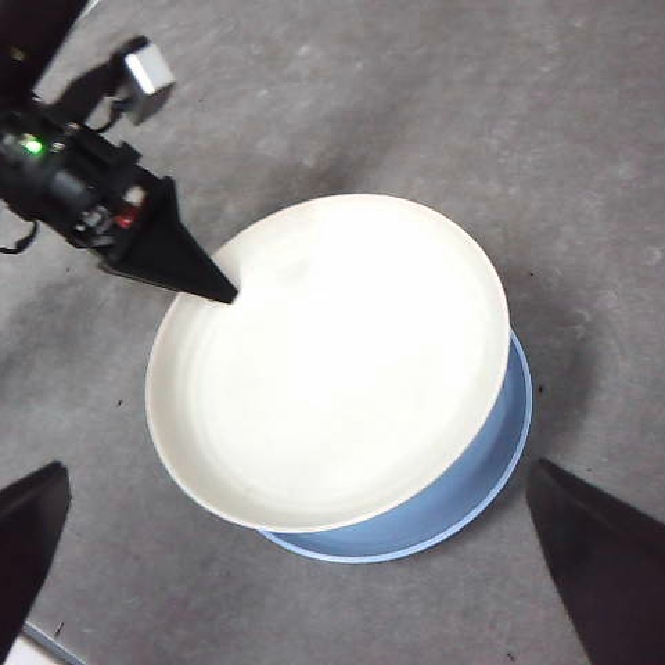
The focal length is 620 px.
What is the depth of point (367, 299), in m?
0.362
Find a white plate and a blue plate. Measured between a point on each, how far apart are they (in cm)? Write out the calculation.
White plate: pixel (329, 360), depth ~ 35.9 cm
Blue plate: pixel (495, 459), depth ~ 34.1 cm
Gap in the image plane ~ 10.4 cm
Depth gap = 35.9 - 34.1 = 1.8 cm
Total distance = sqrt(gap in the image plane**2 + depth gap**2) = sqrt(10.4**2 + 1.8**2) = 10.6 cm
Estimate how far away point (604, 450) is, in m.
0.342
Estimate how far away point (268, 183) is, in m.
0.562
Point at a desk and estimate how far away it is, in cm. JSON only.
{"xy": [619, 179], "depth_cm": 43.7}
